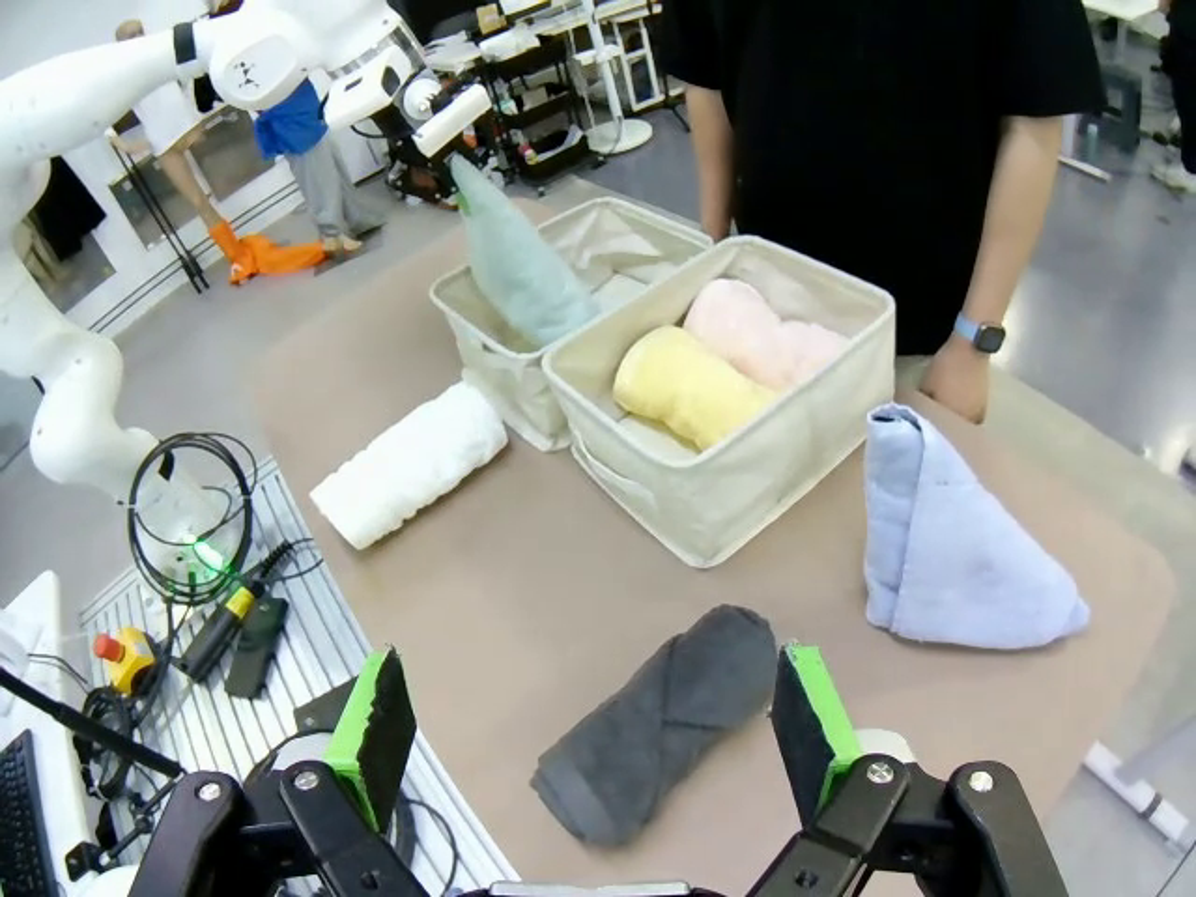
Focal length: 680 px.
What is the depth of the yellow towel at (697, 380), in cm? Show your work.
Actual size ≈ 8.2 cm
Edge pixels: (668, 424), (715, 355)
Size in pixels = √((715 - 668)² + (424 - 355)²) = 83 px
Depth = focal length × actual size / size in pixels = 680 × 8.2 / 83 = 67.2 cm
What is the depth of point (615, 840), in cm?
41.9
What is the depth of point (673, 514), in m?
0.561
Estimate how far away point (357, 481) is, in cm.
66.9
